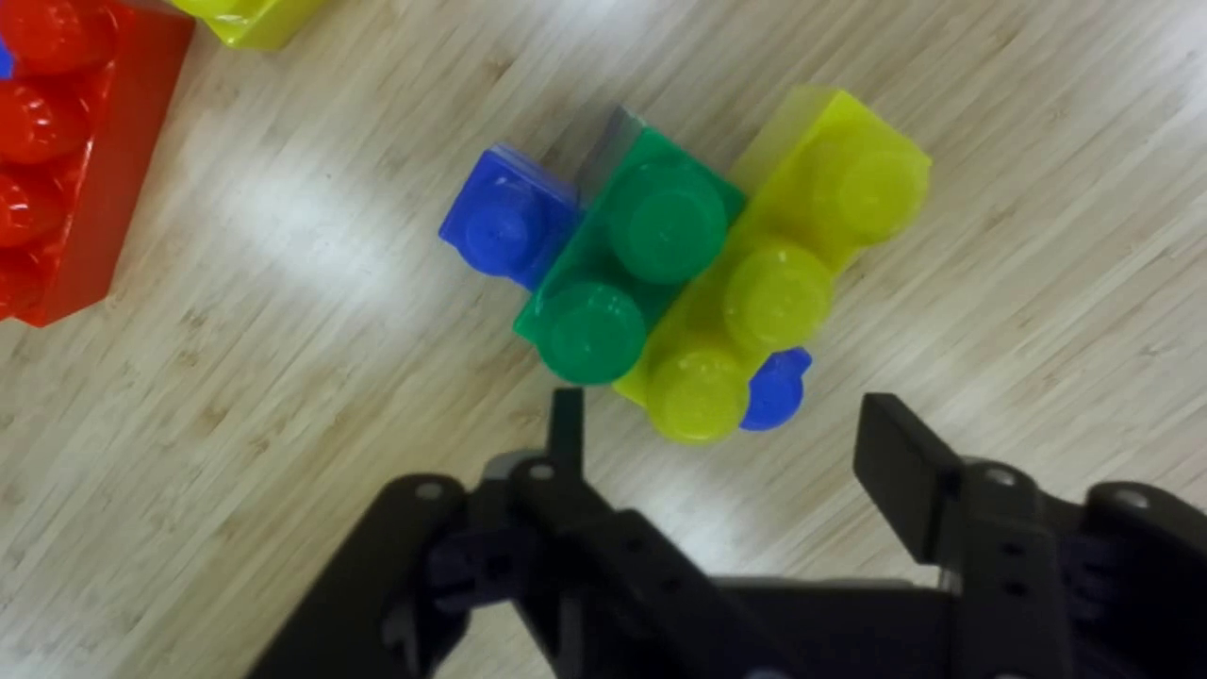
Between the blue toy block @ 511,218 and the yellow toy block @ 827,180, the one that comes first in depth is the yellow toy block.
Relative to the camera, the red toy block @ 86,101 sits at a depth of 23.2 cm.
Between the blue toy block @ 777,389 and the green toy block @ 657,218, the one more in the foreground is the green toy block.
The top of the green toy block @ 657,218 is 13.6 cm above the work surface.
